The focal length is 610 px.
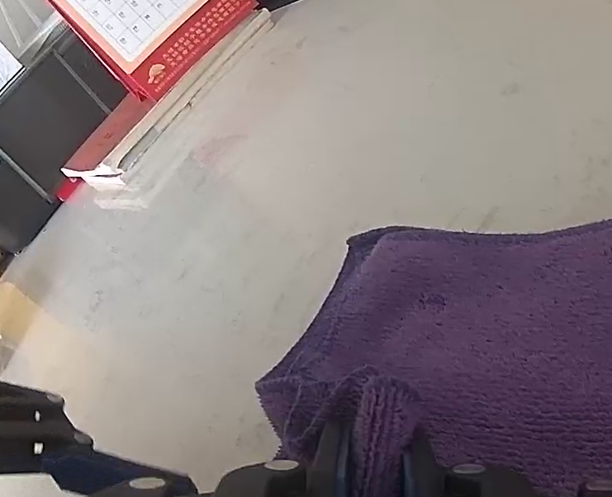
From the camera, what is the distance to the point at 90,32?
2.007ft

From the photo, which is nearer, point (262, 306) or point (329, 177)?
point (262, 306)

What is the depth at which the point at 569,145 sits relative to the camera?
237 millimetres

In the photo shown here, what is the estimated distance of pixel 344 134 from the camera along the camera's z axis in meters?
0.37

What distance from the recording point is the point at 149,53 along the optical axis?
0.64 metres

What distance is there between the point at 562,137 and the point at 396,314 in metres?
0.12

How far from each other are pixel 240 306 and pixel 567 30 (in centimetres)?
23.0

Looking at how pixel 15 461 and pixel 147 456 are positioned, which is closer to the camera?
pixel 15 461

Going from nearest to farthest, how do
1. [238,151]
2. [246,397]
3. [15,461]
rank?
[15,461], [246,397], [238,151]

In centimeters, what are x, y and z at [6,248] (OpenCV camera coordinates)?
(-40.0, -0.6, 74.8)

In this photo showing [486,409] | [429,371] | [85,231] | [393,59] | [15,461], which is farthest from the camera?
[85,231]

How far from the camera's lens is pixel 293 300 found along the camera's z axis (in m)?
0.29

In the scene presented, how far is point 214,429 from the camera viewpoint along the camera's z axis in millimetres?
261

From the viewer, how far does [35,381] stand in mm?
441

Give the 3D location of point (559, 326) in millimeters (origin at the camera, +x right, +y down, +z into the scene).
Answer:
(63, 19, 144)

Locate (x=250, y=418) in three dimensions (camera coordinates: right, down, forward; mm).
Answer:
(-24, 71, 250)

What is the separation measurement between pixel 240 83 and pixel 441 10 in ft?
0.79

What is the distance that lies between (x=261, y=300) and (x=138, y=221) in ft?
0.81

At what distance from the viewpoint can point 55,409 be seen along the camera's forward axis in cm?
23.3

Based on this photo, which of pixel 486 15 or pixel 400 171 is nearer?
pixel 400 171

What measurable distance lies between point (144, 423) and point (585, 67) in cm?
28.4

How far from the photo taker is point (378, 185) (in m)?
0.31

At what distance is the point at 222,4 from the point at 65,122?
0.853 ft
